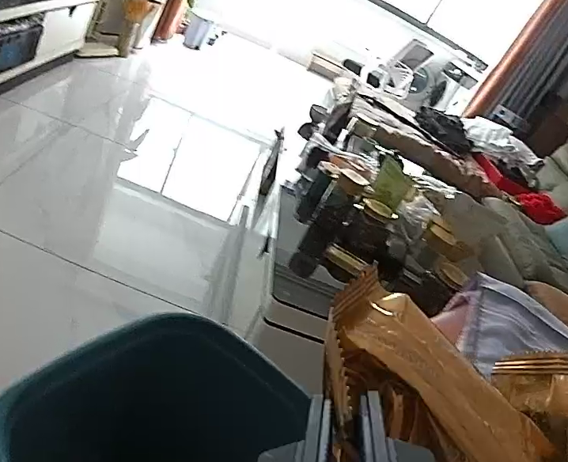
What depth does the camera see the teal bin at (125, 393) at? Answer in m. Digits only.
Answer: 0.300
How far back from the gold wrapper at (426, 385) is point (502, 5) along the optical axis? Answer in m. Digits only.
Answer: 4.018
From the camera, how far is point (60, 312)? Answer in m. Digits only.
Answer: 1.096
